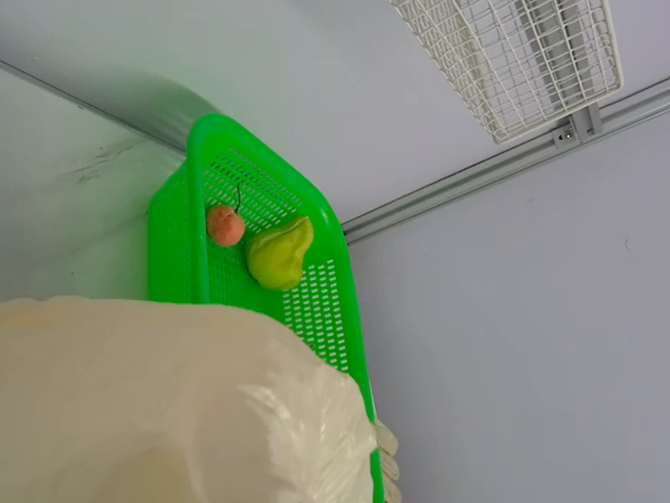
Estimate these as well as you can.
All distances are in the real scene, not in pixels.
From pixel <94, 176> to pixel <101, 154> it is 25mm.
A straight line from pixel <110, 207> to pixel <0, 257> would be 120mm long.
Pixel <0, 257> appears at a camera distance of 381mm.
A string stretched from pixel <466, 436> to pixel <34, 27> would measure 720mm.
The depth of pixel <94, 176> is 486mm.
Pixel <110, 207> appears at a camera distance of 488mm.
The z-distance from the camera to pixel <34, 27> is 436mm.
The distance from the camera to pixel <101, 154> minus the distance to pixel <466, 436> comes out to -325mm.
